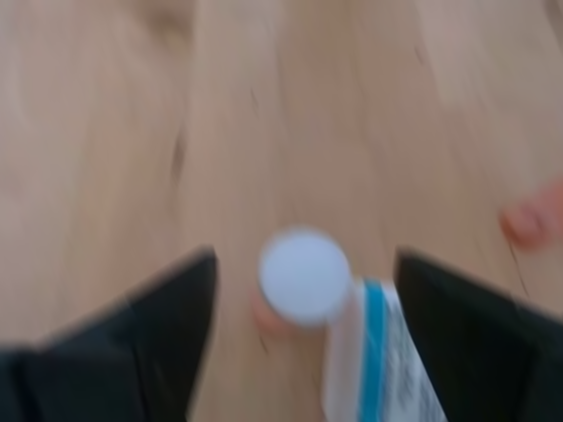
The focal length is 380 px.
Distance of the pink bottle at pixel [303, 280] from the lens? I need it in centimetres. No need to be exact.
11cm

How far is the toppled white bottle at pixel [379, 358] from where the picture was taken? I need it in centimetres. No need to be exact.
12cm

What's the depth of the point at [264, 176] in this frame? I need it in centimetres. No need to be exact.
19cm

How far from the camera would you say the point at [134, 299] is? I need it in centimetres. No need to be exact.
8cm

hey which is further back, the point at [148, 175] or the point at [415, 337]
the point at [148, 175]

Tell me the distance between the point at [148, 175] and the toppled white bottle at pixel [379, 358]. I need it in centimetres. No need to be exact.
13cm

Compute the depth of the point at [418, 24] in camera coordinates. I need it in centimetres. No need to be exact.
24cm

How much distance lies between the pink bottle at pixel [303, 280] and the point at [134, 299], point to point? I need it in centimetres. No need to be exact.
5cm

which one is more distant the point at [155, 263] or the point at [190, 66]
the point at [190, 66]

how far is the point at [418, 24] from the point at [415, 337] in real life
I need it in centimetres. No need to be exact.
22cm

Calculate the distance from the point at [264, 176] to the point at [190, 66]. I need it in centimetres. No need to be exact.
8cm

